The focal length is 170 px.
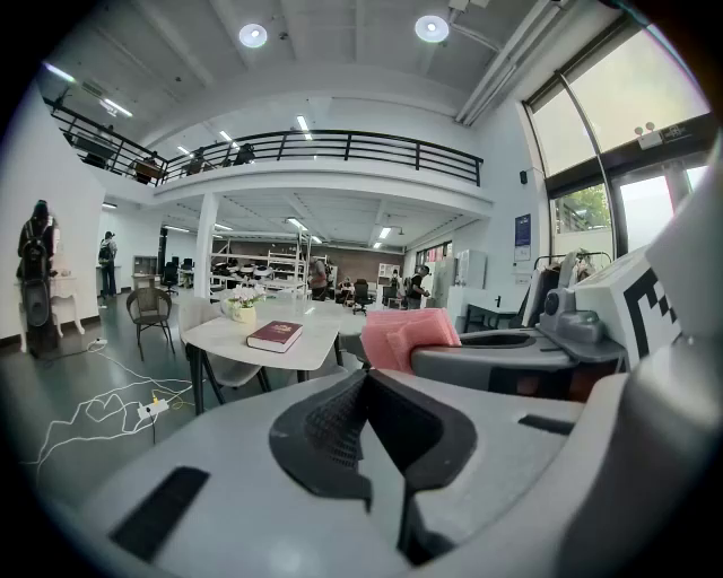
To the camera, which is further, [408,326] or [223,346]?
[223,346]

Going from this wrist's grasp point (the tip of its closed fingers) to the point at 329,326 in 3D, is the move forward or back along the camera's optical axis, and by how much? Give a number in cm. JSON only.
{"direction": "forward", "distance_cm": 84.3}

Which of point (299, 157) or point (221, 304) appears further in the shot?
point (299, 157)

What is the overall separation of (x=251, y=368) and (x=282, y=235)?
95.18 inches

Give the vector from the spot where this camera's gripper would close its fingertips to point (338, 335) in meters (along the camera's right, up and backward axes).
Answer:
(-0.163, -0.267, -0.971)

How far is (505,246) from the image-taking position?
220.8cm

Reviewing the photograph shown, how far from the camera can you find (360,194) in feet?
8.719

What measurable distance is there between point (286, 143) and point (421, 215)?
3.311 m

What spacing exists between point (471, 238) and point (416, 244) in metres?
2.239

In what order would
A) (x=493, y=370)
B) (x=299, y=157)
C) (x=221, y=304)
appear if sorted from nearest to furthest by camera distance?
(x=493, y=370)
(x=221, y=304)
(x=299, y=157)

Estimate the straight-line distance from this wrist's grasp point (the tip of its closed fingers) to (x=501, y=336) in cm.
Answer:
10.8

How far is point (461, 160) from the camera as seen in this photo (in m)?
2.652

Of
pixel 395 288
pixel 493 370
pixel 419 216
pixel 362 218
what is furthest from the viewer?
pixel 395 288

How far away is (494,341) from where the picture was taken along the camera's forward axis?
0.118 meters

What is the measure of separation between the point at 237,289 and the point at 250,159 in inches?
140.25

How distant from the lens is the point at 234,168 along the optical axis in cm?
231.6

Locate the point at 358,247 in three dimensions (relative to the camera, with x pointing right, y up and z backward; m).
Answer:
(-0.114, 1.260, -5.402)

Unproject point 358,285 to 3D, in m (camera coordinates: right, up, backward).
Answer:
(-0.110, 0.056, -5.287)

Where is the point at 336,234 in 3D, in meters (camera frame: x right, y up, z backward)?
(-0.816, 1.648, -5.167)

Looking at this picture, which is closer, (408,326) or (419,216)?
(408,326)

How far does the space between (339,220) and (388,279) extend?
7.683 ft

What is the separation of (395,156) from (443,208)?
1297 millimetres

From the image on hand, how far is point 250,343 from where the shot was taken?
1.856 ft

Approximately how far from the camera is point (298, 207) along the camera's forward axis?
3.716 metres

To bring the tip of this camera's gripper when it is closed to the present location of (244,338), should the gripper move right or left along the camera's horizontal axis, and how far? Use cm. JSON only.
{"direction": "left", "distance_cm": 50.5}

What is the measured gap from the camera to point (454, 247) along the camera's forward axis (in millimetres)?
3778

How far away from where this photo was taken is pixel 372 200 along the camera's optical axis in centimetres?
341.3
